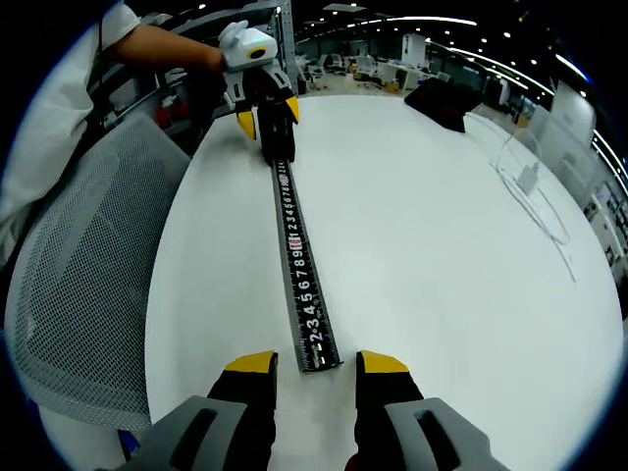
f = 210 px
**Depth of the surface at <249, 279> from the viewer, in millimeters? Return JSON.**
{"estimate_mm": 167}

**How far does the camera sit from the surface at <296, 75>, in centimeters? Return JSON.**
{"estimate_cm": 81}

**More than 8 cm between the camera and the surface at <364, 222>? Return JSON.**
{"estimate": true}

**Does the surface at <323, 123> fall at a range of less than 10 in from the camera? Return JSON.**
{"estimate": false}

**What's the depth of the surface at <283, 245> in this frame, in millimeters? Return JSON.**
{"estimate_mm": 182}

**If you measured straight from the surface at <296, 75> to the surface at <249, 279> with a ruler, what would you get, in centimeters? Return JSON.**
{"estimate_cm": 114}

